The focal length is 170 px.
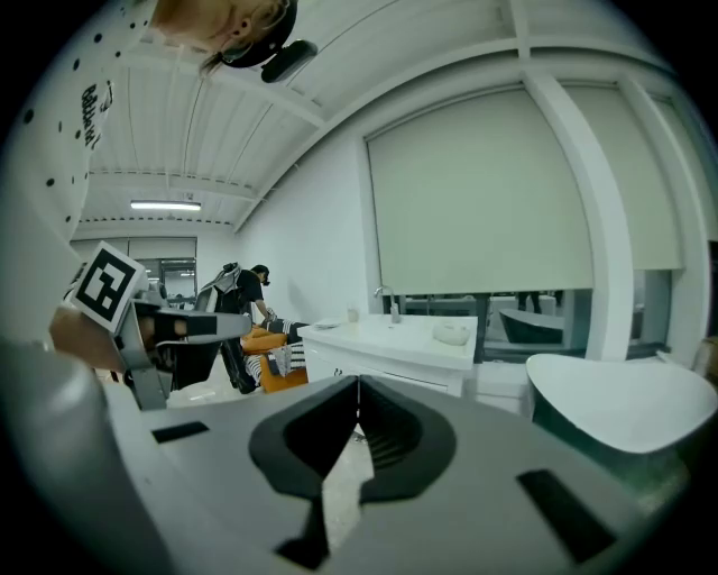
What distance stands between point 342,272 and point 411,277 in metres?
0.569

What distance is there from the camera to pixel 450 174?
966mm

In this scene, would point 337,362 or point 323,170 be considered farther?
point 323,170

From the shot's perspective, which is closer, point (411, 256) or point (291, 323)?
point (411, 256)

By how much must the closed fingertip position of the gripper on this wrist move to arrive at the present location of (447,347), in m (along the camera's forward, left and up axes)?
(0.484, -0.341, -0.176)

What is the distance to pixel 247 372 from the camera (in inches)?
55.01

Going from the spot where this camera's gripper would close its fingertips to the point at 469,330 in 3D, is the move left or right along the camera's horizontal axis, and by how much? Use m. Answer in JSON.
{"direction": "right", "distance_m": 0.529}

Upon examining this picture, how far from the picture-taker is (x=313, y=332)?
0.978 meters

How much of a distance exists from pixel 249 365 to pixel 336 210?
166.6 cm

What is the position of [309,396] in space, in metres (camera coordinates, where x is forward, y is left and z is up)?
(0.072, 0.025, -0.053)

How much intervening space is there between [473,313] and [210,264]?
478.7 cm

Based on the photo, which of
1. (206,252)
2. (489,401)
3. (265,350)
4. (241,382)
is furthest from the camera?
(206,252)

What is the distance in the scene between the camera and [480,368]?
0.933m

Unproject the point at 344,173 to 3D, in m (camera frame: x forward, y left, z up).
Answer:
(1.348, 0.137, 1.029)

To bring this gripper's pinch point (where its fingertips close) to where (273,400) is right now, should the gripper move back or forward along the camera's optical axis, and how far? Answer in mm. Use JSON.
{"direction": "back", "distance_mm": 41}

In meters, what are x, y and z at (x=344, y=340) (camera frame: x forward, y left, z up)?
(0.816, 0.076, -0.262)

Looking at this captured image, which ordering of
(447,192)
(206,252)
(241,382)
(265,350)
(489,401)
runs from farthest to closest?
(206,252), (265,350), (241,382), (447,192), (489,401)

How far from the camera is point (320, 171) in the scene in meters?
1.546

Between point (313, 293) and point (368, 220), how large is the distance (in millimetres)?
902

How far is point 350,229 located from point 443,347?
1111mm

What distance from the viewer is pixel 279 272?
2.129 m

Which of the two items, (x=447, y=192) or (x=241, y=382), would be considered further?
(x=241, y=382)

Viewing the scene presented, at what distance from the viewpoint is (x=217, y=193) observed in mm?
1947

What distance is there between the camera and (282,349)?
4.255 feet

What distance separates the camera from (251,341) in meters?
1.682

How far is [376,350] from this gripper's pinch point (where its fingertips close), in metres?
0.640

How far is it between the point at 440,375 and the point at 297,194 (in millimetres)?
2165
